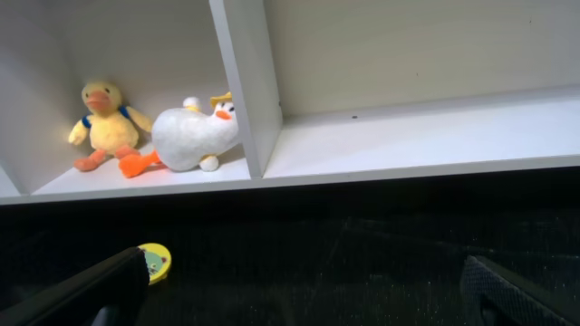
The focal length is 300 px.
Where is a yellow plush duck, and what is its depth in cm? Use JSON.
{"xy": [110, 125], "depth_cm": 42.6}
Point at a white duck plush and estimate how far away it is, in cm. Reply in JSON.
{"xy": [194, 136], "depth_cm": 34.3}
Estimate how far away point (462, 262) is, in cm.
29.4
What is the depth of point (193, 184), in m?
0.34
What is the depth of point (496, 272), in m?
0.08
